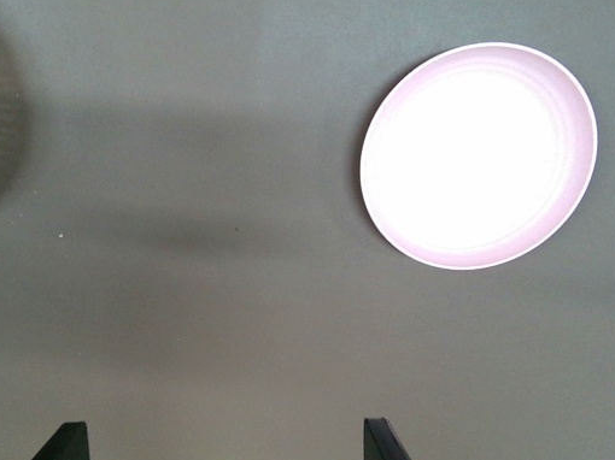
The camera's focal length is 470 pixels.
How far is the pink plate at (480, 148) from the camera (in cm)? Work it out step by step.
Real size ≈ 19.3 cm
Edges: (403, 80), (553, 231)
Apparent size = √((553 − 403)² + (231 − 80)²) = 213 px
Depth = focal length × real size ÷ apparent size = 470 × 19.3 ÷ 213 = 42.6 cm
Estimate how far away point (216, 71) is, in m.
0.42
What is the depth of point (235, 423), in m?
0.56
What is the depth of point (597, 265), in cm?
44.5
